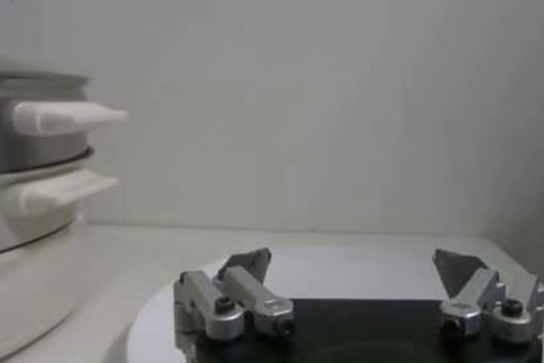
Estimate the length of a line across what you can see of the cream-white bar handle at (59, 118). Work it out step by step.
Physical size ~ 8.8 cm
Opposite edges: (12, 118), (125, 118)
Apparent size = 125 - 12 = 113 px
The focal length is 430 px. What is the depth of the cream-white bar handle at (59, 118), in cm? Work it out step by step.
Depth = focal length * physical size / apparent size = 430 * 8.8 / 113 = 33.5 cm
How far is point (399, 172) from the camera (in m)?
0.675
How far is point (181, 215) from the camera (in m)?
0.669
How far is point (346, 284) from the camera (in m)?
0.494
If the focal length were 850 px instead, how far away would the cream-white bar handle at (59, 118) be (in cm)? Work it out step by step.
Depth = focal length * physical size / apparent size = 850 * 8.8 / 113 = 66.2 cm
